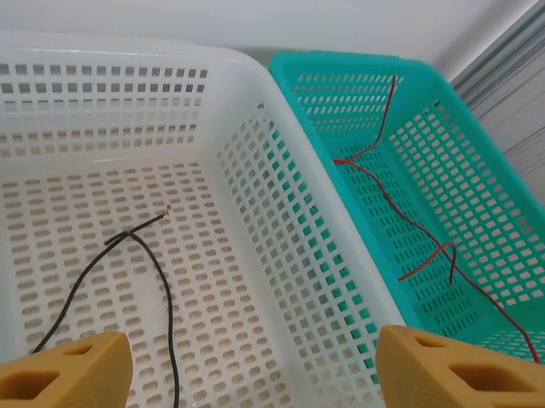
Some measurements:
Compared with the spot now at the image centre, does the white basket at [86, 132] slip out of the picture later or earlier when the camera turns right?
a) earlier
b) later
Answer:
a
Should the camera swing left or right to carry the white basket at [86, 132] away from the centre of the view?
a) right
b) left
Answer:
a
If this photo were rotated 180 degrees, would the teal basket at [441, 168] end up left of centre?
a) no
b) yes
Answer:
b
